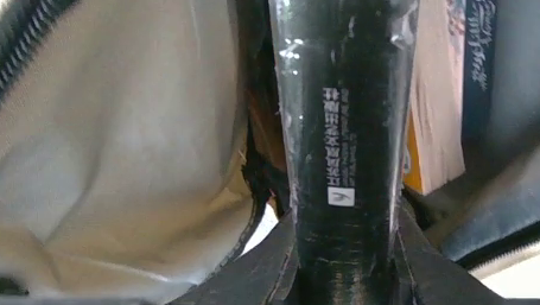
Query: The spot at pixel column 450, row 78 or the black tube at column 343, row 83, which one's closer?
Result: the black tube at column 343, row 83
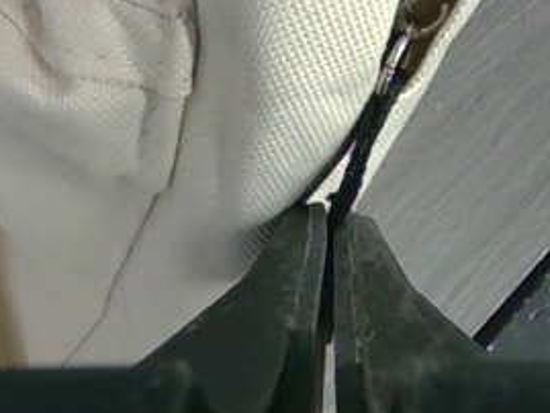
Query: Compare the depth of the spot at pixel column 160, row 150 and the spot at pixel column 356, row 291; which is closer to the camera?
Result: the spot at pixel column 356, row 291
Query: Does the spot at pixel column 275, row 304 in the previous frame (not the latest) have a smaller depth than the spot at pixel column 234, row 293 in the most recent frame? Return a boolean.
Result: true
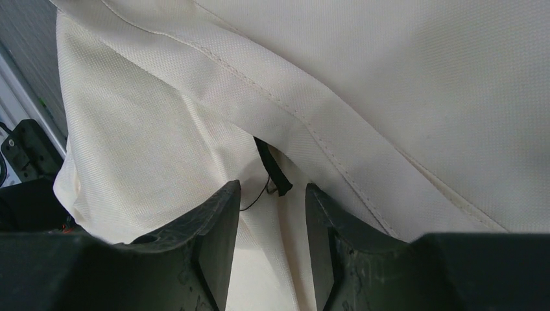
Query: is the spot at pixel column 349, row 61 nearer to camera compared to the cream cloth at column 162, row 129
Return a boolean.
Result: true
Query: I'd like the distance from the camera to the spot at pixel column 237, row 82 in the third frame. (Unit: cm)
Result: 13.1 cm
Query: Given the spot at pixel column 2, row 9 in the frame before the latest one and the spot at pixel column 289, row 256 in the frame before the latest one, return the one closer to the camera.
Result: the spot at pixel column 289, row 256 in the frame before the latest one
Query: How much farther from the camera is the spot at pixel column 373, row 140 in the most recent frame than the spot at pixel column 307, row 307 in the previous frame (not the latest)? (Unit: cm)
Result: 3.1 cm
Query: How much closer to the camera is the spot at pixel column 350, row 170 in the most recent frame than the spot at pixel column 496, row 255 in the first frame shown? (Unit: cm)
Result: 8.0 cm
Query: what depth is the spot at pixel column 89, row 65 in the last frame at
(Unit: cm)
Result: 14.6 cm
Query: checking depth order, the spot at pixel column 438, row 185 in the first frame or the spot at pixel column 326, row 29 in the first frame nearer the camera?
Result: the spot at pixel column 326, row 29 in the first frame
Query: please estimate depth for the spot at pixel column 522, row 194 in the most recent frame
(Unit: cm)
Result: 11.9 cm
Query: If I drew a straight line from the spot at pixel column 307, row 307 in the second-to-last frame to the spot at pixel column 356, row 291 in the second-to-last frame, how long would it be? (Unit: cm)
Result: 0.6 cm
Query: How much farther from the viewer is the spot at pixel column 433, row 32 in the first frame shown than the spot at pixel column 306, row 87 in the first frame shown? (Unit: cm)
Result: 16.0 cm
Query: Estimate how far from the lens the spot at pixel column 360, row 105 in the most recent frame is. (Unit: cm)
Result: 13.4 cm
